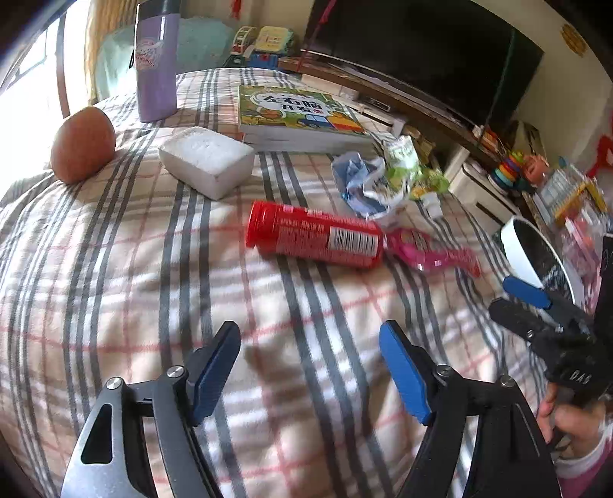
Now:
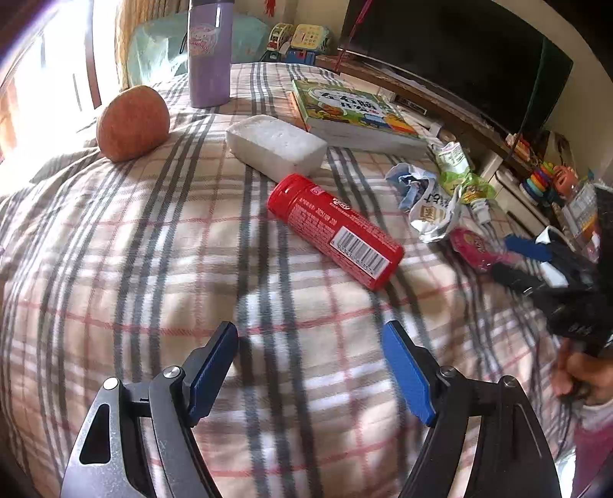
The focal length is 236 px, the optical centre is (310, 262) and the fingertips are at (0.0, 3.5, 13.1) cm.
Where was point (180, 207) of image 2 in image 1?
[116, 228]
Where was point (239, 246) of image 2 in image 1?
[162, 263]
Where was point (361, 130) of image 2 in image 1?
[299, 132]
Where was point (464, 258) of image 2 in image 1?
[403, 260]
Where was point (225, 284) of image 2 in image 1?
[149, 301]
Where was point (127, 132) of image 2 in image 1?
[73, 155]
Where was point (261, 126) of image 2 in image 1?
[190, 140]
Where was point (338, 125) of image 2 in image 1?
[274, 129]
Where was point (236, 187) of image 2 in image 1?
[166, 204]
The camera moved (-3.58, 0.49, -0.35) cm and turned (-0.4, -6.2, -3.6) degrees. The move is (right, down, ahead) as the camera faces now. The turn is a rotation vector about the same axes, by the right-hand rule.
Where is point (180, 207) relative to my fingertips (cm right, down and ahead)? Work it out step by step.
Match in image 1: (116, 228)
Lens distortion: too large to triangulate
Depth ≈ 15.3 cm
Right of the camera ≈ -9.7 cm
Down from the camera ≈ -4.1 cm
Offset = (right, down, depth) - fingertips = (-9.7, -4.1, 15.3) - (0.0, 3.5, 13.1) = (-9.7, -7.6, 2.2) cm
Between the fingers? no
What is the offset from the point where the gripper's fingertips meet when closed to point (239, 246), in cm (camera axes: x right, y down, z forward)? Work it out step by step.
Match in image 1: (162, 263)
Lens distortion: too large to triangulate
Depth ≈ 14.5 cm
Right of the camera = (x - centre x) · depth / focal length = (239 - 310) · 14.5 / 236 = -4.4 cm
Down from the camera = (y - centre y) · depth / focal length = (246 - 262) · 14.5 / 236 = -1.0 cm
Offset = (right, down, depth) - fingertips = (-4.4, -1.0, 14.5) - (0.0, 3.5, 13.1) = (-4.4, -4.5, 1.4) cm
Between the fingers? no
